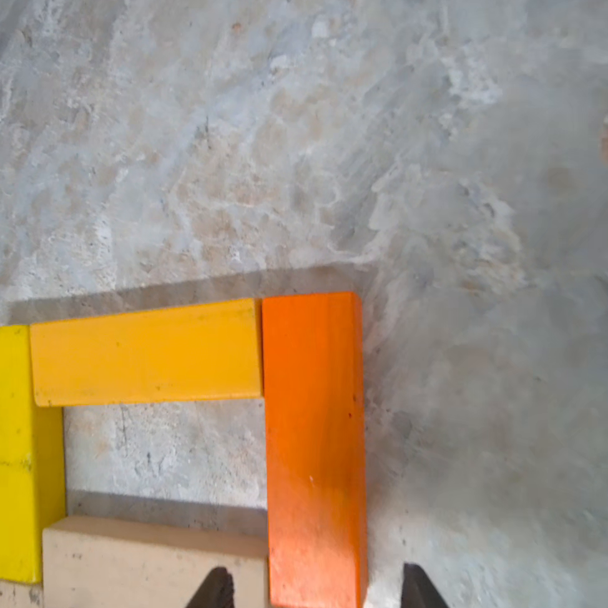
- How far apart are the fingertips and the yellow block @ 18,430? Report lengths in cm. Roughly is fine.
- 13 centimeters
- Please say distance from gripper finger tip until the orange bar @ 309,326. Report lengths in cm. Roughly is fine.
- 6 centimeters
